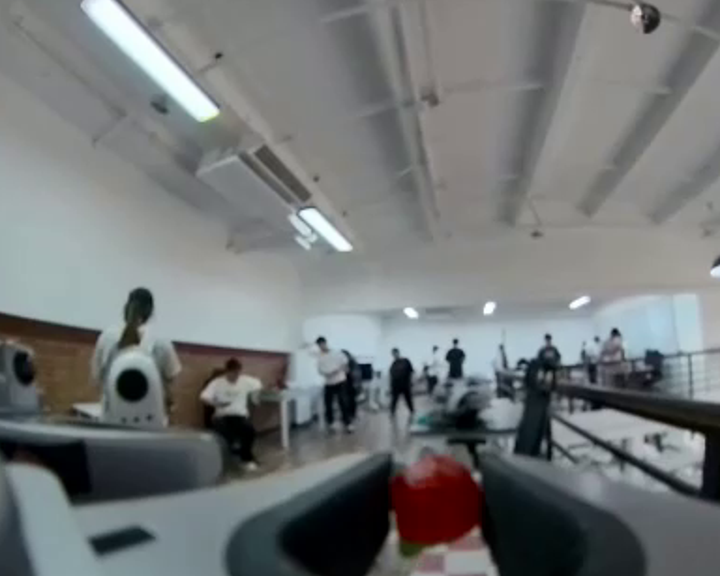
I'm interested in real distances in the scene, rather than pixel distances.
the point at 179,323 to the point at 349,284 straight line - 305 centimeters
the point at 349,284 depth value - 561 centimeters
more remote of the point at 255,376 and the point at 184,419 - the point at 255,376
the point at 179,323 depth from viewpoint - 344 centimeters
lens-to-point at 435,179 distance - 350 centimeters
relative depth the point at 630,329 wrt the point at 443,404 - 221 centimeters
